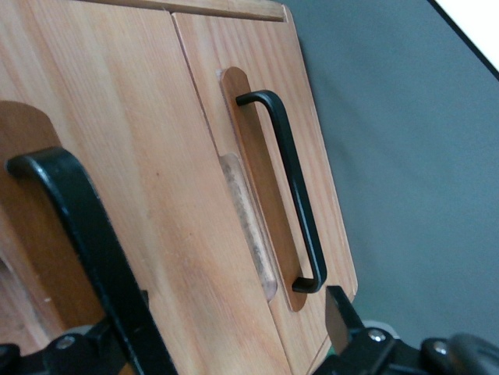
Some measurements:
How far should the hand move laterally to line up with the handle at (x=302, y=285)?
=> 2.0 inches right
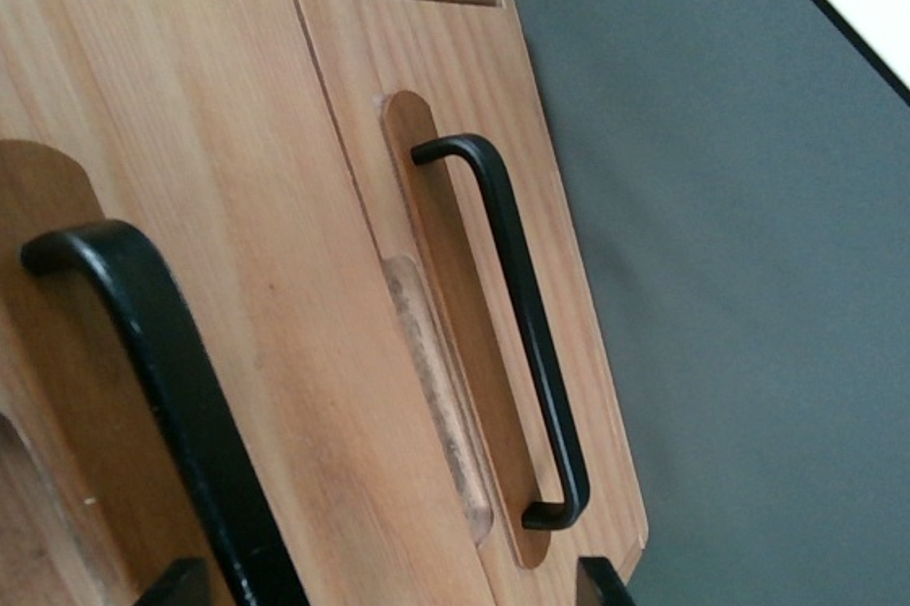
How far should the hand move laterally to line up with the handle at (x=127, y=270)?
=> 1.8 inches left
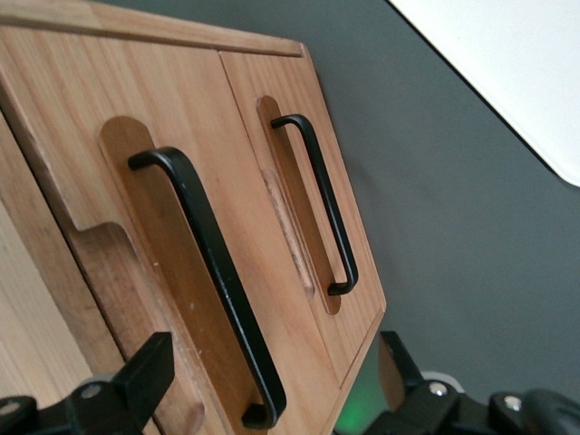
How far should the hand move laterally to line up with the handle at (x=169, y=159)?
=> 1.9 inches left
